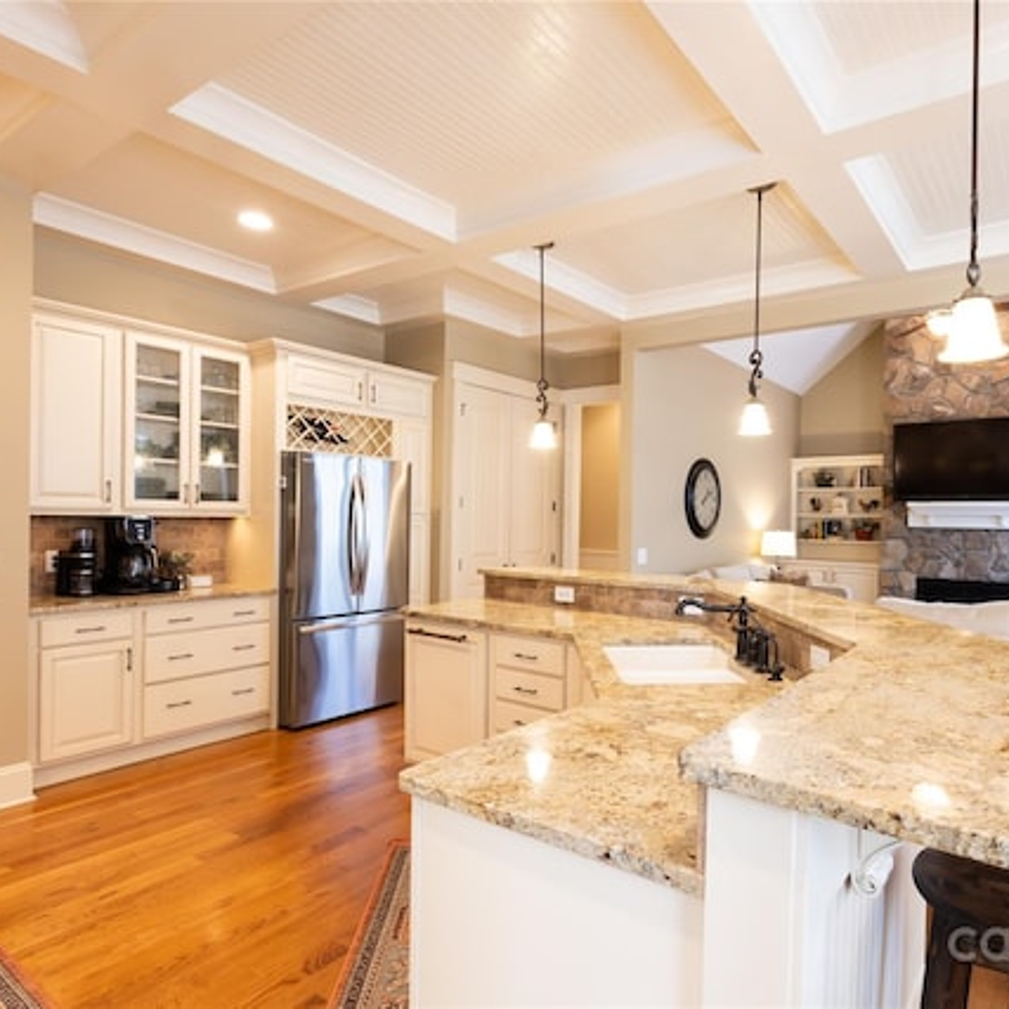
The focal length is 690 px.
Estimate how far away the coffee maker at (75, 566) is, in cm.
358.4
